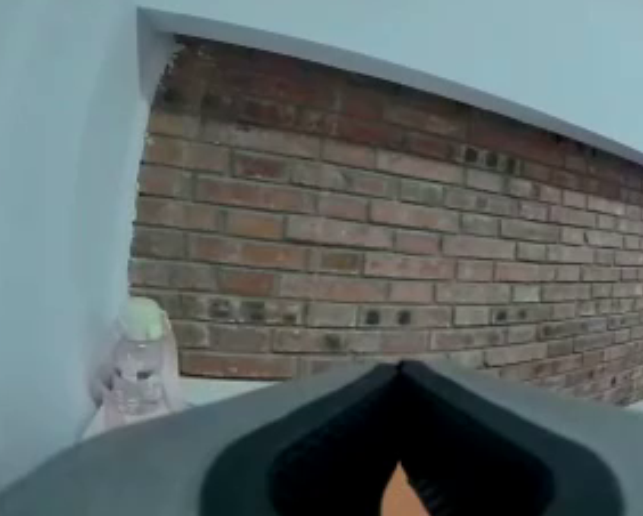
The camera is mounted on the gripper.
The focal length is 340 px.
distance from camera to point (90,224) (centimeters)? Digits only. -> 52.2
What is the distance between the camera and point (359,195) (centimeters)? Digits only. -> 73.8
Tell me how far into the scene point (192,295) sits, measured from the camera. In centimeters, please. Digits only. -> 70.6
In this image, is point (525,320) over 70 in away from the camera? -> no
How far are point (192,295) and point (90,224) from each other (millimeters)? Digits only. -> 246
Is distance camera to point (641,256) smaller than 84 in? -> yes
